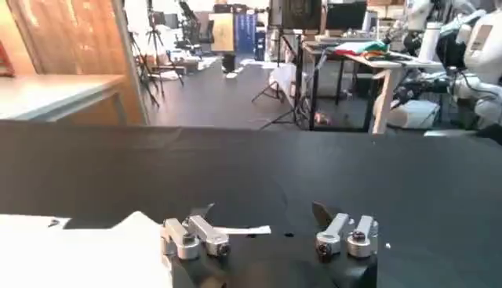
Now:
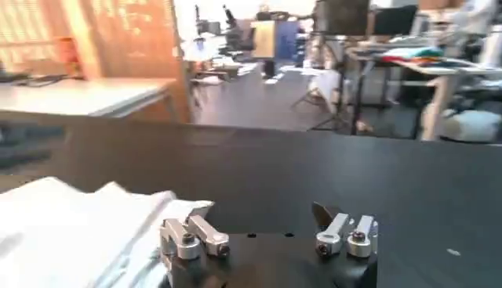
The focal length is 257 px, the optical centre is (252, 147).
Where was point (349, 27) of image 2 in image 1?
[303, 22]
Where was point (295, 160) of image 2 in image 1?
[243, 159]
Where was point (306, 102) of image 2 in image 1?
[266, 96]
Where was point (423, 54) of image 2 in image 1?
[371, 48]
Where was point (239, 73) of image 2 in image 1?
[199, 68]
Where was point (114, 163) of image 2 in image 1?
[41, 173]
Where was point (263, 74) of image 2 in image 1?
[224, 68]
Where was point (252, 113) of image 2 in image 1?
[212, 109]
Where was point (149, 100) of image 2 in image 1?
[92, 99]
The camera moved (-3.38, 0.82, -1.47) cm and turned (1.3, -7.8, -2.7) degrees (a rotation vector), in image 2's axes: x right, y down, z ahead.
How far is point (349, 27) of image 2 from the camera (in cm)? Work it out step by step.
Same point in image 1: (303, 22)
Lens distortion: small
With the camera's turn undone = (303, 22) rotated by (-1.3, 7.8, 2.7) degrees = (346, 28)
Parallax in x = 346 - 349 = -3 px, too small to triangulate
Estimated depth ≈ 196.9 cm
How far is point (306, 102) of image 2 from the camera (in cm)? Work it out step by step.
Same point in image 1: (266, 96)
Lens distortion: small
With the camera's turn undone = (266, 96) rotated by (-1.3, 7.8, 2.7) degrees = (304, 103)
Parallax in x = 304 - 306 = -2 px, too small to triangulate
Estimated depth ≈ 369.9 cm
